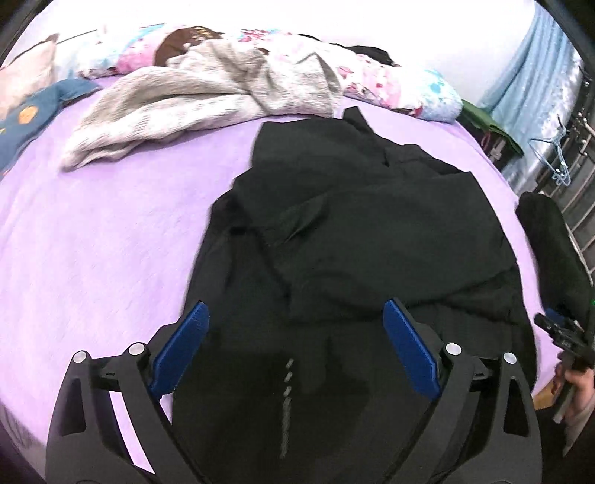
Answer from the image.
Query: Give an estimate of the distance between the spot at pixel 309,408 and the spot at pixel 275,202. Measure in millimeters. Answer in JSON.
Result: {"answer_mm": 225}
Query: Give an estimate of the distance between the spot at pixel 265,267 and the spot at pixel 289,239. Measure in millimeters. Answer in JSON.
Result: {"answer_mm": 45}
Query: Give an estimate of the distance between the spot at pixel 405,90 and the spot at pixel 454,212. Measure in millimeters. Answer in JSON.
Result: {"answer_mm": 728}
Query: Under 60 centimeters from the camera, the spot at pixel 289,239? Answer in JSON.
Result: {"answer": true}
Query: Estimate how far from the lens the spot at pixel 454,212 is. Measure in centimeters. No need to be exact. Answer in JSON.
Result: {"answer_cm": 32}
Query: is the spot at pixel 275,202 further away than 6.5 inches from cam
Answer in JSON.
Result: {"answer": true}
